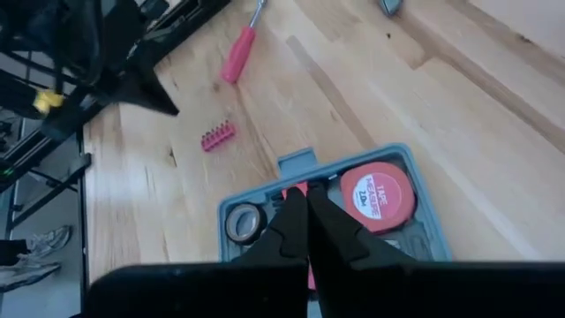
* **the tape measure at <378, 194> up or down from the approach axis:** down
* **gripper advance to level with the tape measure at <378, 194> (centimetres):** 11.9
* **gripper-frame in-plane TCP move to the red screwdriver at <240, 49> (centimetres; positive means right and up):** (-6.9, 6.0)
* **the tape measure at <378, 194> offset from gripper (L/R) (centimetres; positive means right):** 7.1
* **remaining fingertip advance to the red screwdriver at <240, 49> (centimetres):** 33.6
